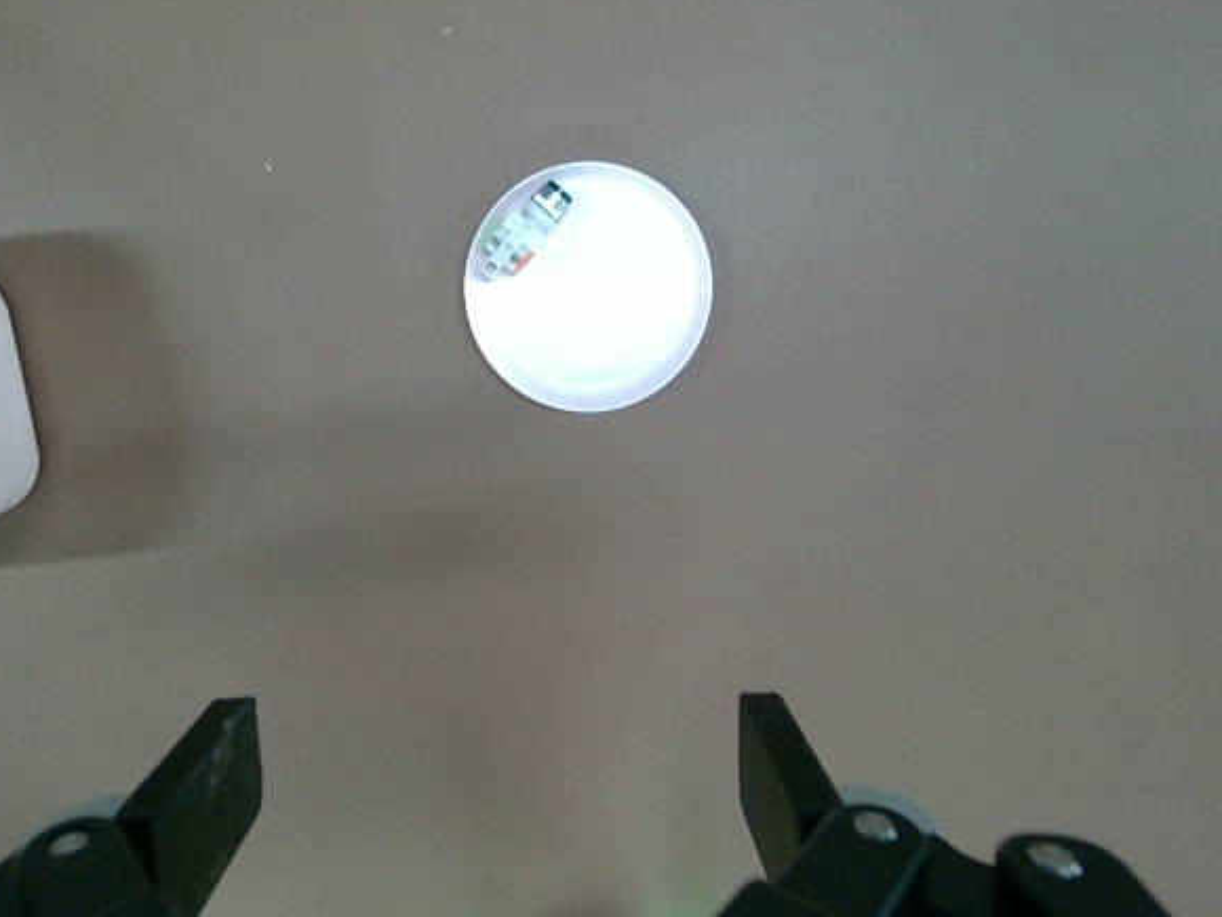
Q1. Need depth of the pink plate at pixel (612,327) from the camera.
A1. 621 mm

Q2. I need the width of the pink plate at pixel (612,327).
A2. 184 mm

